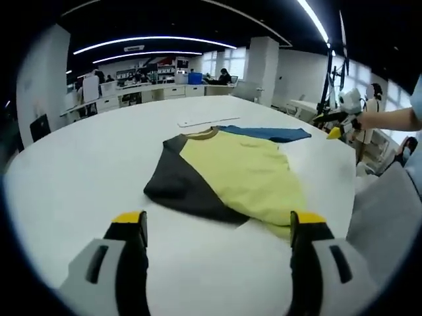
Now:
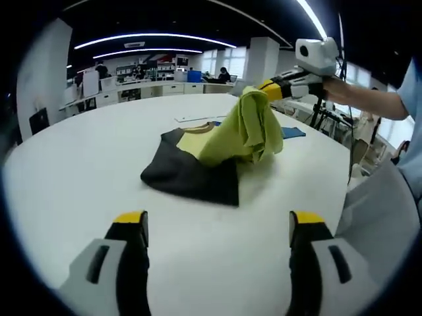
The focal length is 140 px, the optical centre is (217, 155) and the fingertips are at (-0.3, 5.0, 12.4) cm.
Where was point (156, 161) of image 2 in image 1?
[159, 171]
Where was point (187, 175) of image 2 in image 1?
[191, 185]
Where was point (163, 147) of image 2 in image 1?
[166, 156]
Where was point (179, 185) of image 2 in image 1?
[184, 197]
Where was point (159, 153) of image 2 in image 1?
[162, 162]
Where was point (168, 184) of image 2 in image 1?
[172, 197]
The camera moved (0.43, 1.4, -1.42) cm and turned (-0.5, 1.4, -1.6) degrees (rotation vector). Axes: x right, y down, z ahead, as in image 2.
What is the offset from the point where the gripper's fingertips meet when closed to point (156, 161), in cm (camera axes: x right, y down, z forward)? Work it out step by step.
In image 1: (159, 171)
Lens distortion: small
Corrected for the turn = (159, 171) rotated by (0.5, -1.4, 1.6) degrees = (155, 168)
Parallax in y = 168 - 161 = 7 px, too small to triangulate
Depth ≈ 27.7 cm
Right of the camera ≈ -12.9 cm
Down from the camera ≈ 1.3 cm
Offset = (right, down, depth) - fingertips = (-12.9, 1.3, 27.7) - (-0.3, 5.0, 12.4) = (-12.6, -3.7, 15.3) cm
Between the fingers? no
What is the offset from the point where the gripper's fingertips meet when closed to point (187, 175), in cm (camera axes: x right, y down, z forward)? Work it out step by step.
In image 1: (191, 185)
Lens distortion: small
Corrected for the turn = (191, 185) rotated by (0.5, -1.4, 1.6) degrees = (187, 183)
Parallax in y = 183 - 175 = 8 px, too small to triangulate
Depth ≈ 26.0 cm
Right of the camera = (x - centre x) * depth / focal length = (187 - 217) * 26.0 / 140 = -5.6 cm
Down from the camera = (y - centre y) * depth / focal length = (175 - 155) * 26.0 / 140 = 3.7 cm
Offset = (right, down, depth) - fingertips = (-5.6, 3.7, 26.0) - (-0.3, 5.0, 12.4) = (-5.3, -1.3, 13.6) cm
Between the fingers? no
